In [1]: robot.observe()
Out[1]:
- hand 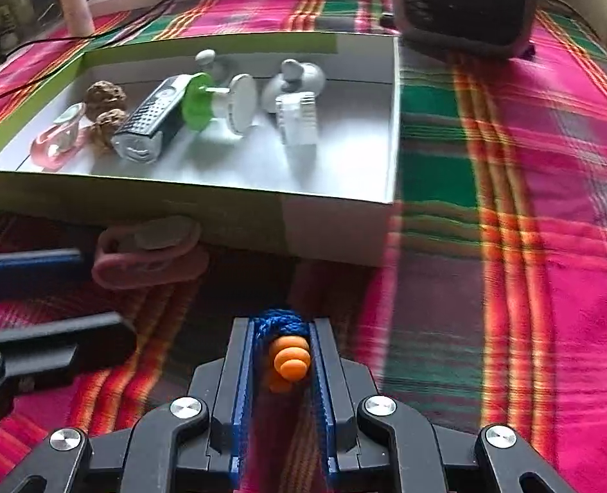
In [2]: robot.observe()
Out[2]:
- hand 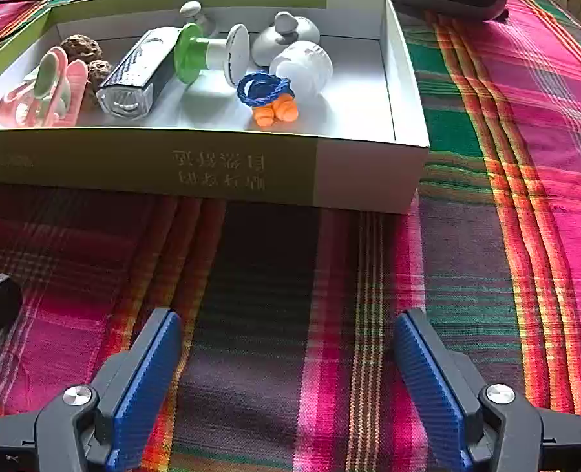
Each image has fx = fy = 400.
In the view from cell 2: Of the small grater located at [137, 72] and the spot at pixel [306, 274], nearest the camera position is the spot at pixel [306, 274].
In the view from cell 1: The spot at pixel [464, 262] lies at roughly 15.3 centimetres from the camera.
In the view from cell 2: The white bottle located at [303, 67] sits 17.3 centimetres from the camera.
